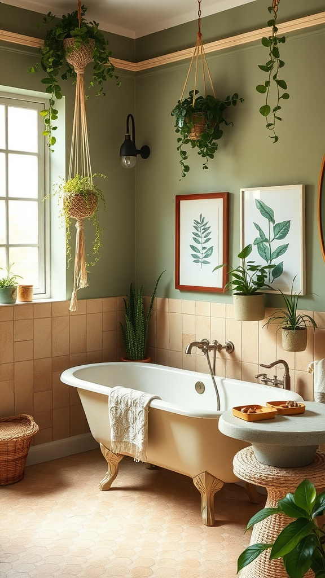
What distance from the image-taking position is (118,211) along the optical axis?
4539 mm

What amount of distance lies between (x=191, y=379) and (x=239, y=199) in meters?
1.19

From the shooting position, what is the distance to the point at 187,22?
13.5 feet

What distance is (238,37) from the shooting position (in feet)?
12.3

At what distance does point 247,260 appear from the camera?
3799mm

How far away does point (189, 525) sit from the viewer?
318 centimetres

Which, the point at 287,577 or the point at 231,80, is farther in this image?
the point at 231,80

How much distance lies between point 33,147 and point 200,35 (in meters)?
1.37

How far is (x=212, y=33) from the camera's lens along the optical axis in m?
3.94

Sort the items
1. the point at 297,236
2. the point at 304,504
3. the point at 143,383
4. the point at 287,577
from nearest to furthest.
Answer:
the point at 304,504 < the point at 287,577 < the point at 297,236 < the point at 143,383

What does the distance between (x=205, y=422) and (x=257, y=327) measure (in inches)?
35.5

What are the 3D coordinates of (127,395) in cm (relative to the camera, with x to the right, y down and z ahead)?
(-19, 60, 338)

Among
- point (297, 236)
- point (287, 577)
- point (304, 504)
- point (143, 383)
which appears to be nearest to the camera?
point (304, 504)

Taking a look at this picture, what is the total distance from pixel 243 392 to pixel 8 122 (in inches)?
93.7

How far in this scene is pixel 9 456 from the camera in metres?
3.60

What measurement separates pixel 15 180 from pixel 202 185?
129 centimetres

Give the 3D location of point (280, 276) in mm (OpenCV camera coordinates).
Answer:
(709, -76, 3604)

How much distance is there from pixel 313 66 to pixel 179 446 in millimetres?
2235

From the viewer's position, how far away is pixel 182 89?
4195 millimetres

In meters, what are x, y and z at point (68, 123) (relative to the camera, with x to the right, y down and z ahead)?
(-0.65, -1.15, 4.18)

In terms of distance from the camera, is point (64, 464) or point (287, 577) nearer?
point (287, 577)

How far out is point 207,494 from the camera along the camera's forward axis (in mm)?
3180

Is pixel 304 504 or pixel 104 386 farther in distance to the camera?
pixel 104 386
